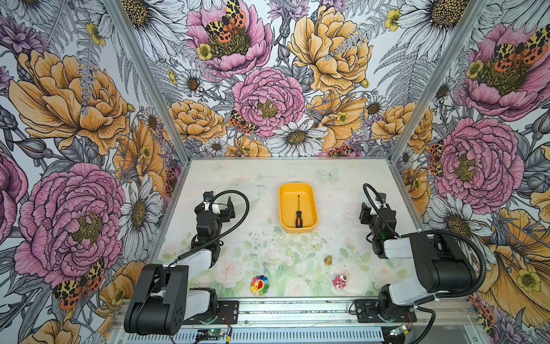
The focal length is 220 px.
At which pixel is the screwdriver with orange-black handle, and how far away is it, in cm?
(299, 224), 94.4 cm
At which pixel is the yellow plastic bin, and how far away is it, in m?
(288, 199), 1.054 m
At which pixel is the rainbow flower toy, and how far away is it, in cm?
(259, 284), 79.9 cm
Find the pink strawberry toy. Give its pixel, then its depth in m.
(339, 281), 0.778 m
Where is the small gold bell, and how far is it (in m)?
(328, 261), 0.850 m
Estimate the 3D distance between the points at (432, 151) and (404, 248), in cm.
58.6
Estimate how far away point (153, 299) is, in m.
0.434
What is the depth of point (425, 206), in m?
1.016
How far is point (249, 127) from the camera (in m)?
1.122
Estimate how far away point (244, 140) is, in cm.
119.0
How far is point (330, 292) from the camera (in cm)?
80.3
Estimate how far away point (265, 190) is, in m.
1.106
